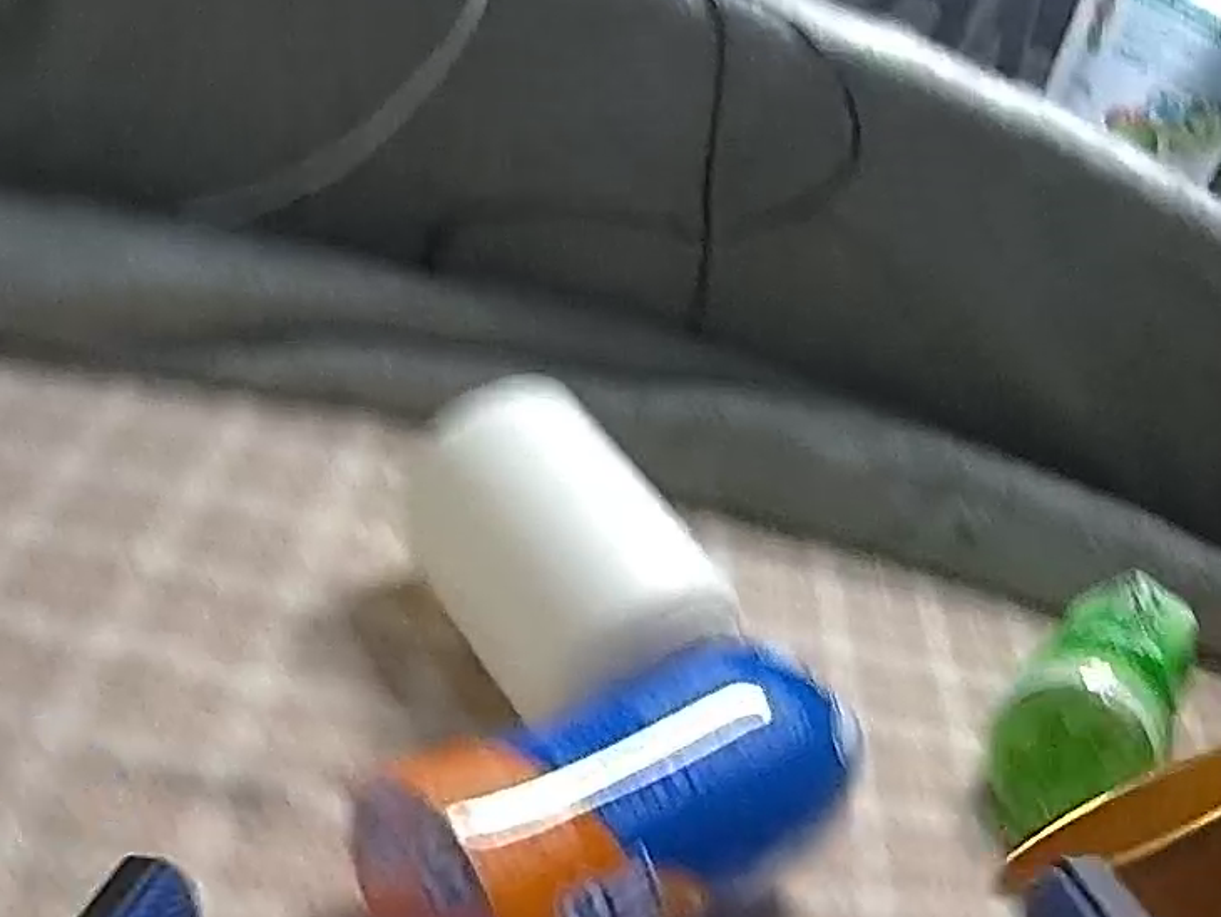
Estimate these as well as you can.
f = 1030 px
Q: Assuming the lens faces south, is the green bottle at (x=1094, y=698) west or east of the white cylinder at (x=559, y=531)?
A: West
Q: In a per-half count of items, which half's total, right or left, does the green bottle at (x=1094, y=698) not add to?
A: Left
